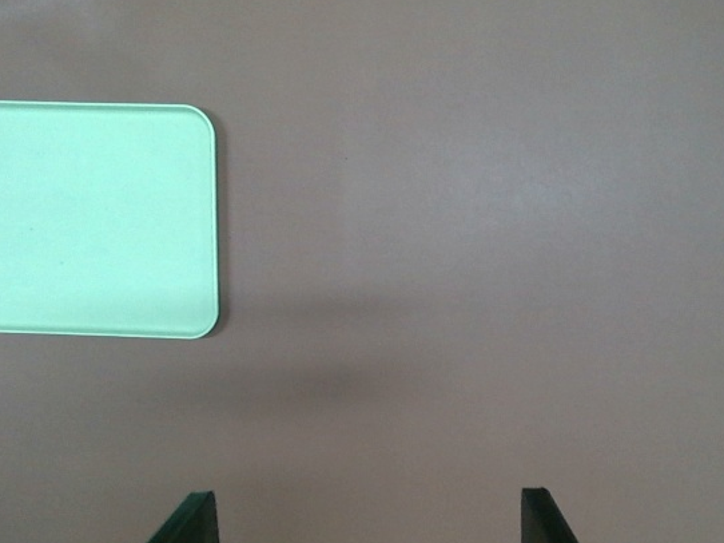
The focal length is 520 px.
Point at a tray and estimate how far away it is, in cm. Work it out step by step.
Location: (96, 193)
Opposite edges: (95, 103), (95, 333)
Apparent span = 333 − 103 = 230 px
True span ≈ 26.6 cm
Distance = focal length × true span / apparent span = 520 × 26.6 / 230 = 60.1 cm
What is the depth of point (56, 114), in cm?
58.3
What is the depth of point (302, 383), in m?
0.623
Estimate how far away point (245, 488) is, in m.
0.644
